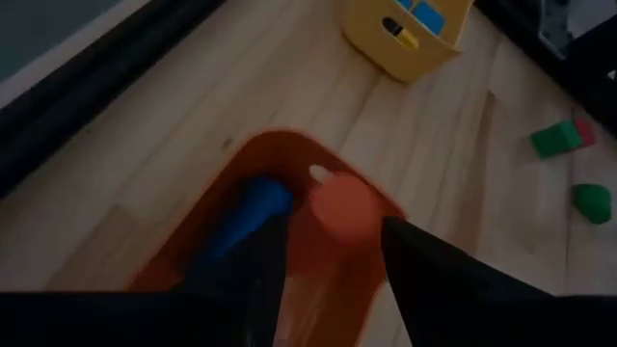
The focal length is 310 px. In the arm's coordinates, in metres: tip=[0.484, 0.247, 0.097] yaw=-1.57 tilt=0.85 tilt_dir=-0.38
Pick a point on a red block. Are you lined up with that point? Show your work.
Red block: at (583, 125)
Going straight down, the gripper lands at: (270, 266)
Offset right in the image ≈ 0.340 m
Offset up in the image ≈ 0.165 m
Image right, in the arm's axes = (cos(yaw), sin(yaw)) = (cos(-1.57), sin(-1.57)) = (0.001, -1.000)
Image up, in the arm's axes = (-sin(yaw), cos(yaw)) = (1.000, 0.001)
Move = offset right × image right + offset up × image up = 0.340 × (0.001, -1.000) + 0.165 × (1.000, 0.001) = (0.165, -0.340) m
New position = tip + move = (0.484, 0.247) + (0.165, -0.340) = (0.649, -0.093) m
Length of the move = √(0.165² + (-0.340)²) = 0.378 m
Lined up (within 0.02 m)? 0.378 ≥ 0.02, so no
